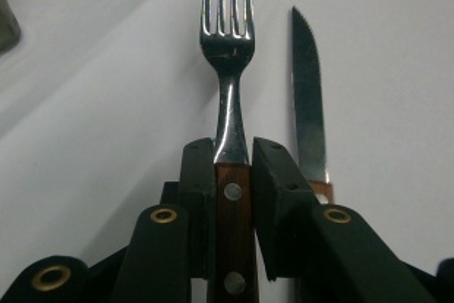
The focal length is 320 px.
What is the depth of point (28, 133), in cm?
13.0
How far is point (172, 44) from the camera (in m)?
0.160
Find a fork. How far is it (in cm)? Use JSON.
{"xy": [227, 41], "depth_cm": 12.0}
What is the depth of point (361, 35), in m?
0.180
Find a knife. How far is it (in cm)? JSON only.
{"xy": [305, 66], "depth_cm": 16.1}
